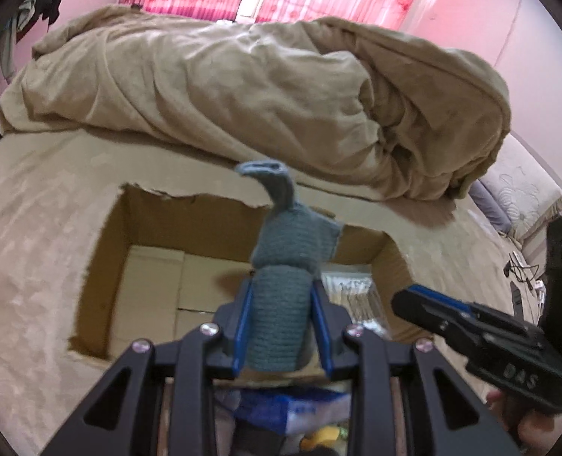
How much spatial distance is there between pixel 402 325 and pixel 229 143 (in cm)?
30.3

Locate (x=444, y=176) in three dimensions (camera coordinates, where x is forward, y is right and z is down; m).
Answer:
(0.464, 0.415, -0.131)

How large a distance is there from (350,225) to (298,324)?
0.13 metres

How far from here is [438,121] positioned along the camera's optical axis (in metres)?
0.29

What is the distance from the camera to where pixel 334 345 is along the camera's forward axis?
0.237ft

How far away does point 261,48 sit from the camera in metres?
0.28

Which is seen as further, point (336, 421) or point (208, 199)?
point (208, 199)

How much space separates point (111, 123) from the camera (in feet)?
0.86

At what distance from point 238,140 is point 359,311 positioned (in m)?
0.26

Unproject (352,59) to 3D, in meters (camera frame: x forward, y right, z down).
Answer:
(0.285, 0.116, -0.273)

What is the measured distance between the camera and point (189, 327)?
0.510 ft

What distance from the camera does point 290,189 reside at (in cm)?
11.5

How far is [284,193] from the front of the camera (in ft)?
0.38

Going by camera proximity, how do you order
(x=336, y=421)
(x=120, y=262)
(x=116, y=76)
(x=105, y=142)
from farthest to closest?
(x=105, y=142), (x=116, y=76), (x=120, y=262), (x=336, y=421)

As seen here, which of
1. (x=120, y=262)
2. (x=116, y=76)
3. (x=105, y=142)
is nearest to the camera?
(x=120, y=262)

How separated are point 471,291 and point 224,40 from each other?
2.125ft

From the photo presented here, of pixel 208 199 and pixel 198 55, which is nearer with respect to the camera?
pixel 208 199

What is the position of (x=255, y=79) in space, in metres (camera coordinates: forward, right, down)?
(0.270, -0.035, -0.207)

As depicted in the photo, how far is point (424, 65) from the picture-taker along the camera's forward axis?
237 mm

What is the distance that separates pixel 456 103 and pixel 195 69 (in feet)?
1.31

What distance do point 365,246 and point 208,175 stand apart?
21.7 cm

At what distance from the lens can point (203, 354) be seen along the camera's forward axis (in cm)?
6.6

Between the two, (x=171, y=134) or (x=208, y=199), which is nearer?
(x=208, y=199)
